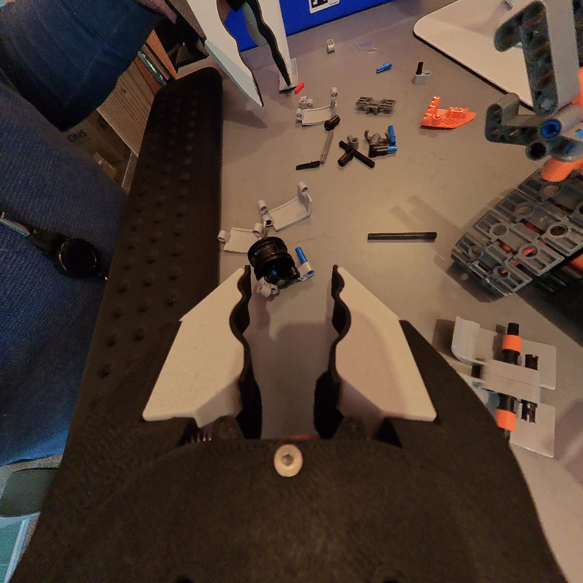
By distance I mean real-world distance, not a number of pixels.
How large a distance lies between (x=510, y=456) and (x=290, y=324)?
13.2cm

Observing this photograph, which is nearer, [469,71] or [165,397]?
[165,397]

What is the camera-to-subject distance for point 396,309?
163mm

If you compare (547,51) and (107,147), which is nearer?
(547,51)

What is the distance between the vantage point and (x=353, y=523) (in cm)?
4.1

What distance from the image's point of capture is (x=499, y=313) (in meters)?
0.148

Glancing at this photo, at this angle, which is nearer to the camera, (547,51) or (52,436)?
(547,51)

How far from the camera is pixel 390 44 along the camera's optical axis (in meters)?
0.294

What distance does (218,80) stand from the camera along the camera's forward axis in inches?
12.59

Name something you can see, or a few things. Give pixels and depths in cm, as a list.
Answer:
- blue pin [301,255]: 18.6 cm
- black axle [402,236]: 18.0 cm
- small red pin [299,87]: 29.1 cm
- black wheel hub [270,261]: 16.7 cm
- black perforated board [170,202]: 22.8 cm

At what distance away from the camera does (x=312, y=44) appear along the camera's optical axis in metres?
0.335

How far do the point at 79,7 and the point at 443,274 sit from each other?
0.435 metres

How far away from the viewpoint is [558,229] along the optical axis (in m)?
0.113

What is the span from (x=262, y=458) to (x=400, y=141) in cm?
26.8

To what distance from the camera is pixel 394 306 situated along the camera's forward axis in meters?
0.164

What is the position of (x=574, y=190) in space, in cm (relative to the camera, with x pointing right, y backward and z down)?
(12.6, -10.9, -4.5)

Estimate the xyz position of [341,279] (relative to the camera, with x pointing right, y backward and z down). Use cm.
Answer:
(2.4, -11.8, -0.6)
